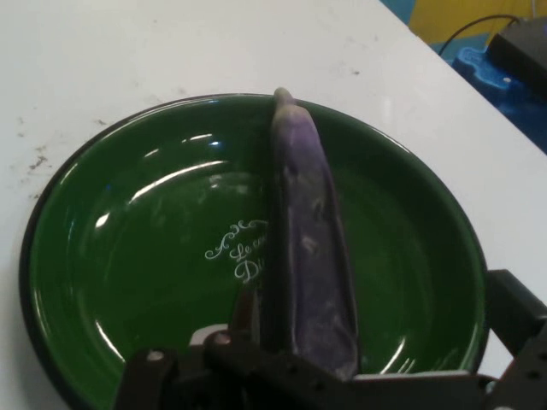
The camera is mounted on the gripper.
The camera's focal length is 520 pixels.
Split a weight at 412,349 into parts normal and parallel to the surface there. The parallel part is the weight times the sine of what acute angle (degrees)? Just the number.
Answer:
37
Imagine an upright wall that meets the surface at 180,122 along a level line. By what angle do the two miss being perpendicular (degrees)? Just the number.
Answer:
48
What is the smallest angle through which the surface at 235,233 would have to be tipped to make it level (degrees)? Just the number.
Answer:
1
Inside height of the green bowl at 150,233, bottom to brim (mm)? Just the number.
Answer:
29
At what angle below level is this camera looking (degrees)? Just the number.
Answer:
48
